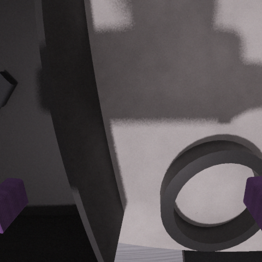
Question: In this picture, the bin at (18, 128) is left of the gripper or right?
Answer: Left.

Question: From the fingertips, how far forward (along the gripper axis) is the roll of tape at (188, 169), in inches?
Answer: About 2.3 in.

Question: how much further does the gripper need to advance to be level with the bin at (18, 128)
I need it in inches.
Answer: About 3.2 in.

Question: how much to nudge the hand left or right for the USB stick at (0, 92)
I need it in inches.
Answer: Left by 4.5 in.

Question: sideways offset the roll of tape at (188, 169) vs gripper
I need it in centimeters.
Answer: Right by 3.5 cm.

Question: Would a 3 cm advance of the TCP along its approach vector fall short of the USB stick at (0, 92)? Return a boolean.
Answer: True

